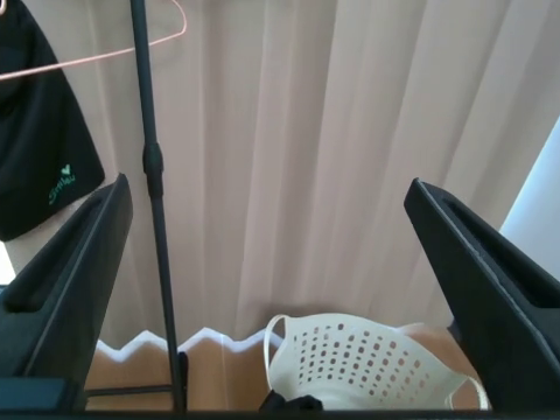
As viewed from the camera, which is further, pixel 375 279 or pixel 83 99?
pixel 375 279

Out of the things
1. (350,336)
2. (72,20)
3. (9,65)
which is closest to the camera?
(9,65)

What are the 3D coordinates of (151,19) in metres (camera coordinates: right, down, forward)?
(-0.247, -0.367, 0.702)

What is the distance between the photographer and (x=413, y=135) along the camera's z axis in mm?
964

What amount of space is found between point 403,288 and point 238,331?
1.841ft

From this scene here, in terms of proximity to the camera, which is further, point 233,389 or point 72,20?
point 233,389

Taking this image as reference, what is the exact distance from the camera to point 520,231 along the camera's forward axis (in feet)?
3.717

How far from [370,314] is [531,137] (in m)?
0.712

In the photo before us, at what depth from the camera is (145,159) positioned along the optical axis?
0.602 meters

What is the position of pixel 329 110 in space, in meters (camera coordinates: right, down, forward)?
(0.112, -0.227, 0.877)

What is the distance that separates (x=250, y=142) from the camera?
34.91 inches

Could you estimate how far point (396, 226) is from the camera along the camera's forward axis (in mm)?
1125

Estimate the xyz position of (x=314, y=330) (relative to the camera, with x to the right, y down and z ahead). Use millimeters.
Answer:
(90, 322, 1014)

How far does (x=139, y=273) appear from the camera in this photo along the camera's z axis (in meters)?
1.099

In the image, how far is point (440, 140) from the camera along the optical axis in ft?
3.252

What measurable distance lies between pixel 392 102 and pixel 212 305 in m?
0.795

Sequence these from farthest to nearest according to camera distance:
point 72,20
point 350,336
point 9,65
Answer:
point 350,336 → point 72,20 → point 9,65

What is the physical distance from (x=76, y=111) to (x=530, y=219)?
3.868 ft

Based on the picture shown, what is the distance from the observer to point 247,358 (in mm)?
1238

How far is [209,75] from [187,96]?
6.7cm

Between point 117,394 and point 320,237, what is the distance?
0.755 m

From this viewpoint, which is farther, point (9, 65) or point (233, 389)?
point (233, 389)

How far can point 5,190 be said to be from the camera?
0.624 meters
